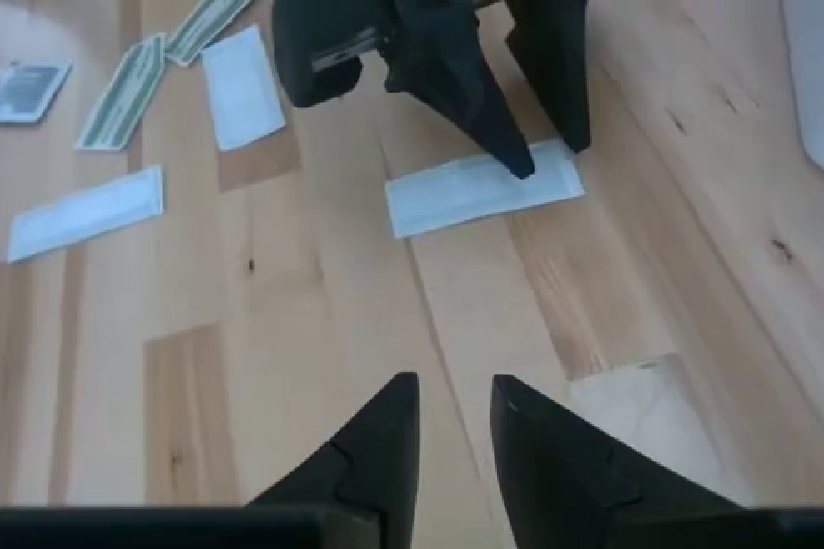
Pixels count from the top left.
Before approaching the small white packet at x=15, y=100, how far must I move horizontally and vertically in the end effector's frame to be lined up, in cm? 26.2 to the left and 5.4 up
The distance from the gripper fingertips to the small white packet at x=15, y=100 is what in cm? 38.0
